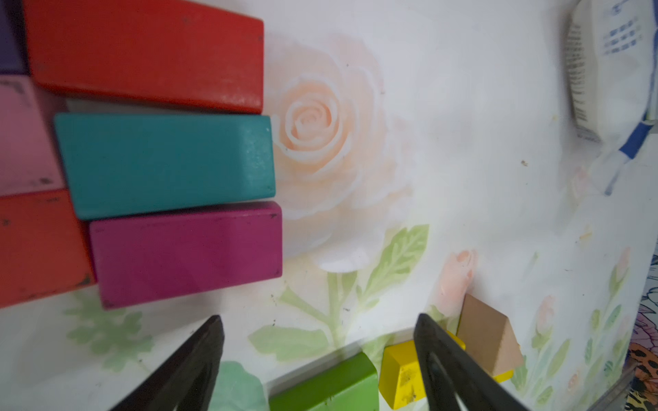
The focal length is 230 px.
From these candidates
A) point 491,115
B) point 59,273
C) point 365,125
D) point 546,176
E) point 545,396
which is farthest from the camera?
point 545,396

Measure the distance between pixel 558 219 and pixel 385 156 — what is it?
0.21 meters

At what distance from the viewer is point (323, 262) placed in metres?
0.12

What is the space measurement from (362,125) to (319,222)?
5.2 centimetres

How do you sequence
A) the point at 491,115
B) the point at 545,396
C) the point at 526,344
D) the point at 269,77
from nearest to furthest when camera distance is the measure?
the point at 269,77 → the point at 491,115 → the point at 526,344 → the point at 545,396

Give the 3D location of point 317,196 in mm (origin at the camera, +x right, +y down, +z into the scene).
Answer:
(-2, -1, 114)

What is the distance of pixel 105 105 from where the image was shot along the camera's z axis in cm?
7.9

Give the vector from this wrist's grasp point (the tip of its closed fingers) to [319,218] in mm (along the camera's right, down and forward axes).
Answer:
(-1, -41, 21)

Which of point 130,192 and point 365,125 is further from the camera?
point 365,125

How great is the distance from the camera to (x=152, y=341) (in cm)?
9.5

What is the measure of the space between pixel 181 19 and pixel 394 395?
20.0cm

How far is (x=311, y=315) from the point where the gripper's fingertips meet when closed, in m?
0.03

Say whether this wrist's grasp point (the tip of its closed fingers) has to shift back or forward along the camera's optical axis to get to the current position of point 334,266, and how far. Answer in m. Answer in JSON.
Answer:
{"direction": "forward", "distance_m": 0.030}

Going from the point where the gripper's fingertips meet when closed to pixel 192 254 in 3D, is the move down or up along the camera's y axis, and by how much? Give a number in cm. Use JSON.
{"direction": "up", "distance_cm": 3.1}

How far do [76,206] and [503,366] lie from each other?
24.5cm

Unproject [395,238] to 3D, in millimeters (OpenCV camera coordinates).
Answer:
(45, 22, 139)

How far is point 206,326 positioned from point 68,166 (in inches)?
2.55

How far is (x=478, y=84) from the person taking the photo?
14.7 cm

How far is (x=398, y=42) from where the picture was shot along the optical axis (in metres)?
0.12

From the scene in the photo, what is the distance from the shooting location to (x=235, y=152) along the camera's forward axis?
8.5cm

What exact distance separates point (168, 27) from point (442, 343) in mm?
130

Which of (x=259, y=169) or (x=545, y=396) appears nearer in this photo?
(x=259, y=169)

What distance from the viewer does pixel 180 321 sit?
3.88 inches

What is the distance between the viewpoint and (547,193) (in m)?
0.20

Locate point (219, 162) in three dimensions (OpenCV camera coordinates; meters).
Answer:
(-0.037, -0.012, 0.083)

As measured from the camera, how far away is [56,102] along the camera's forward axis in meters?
0.07

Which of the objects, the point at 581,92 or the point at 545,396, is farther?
the point at 545,396
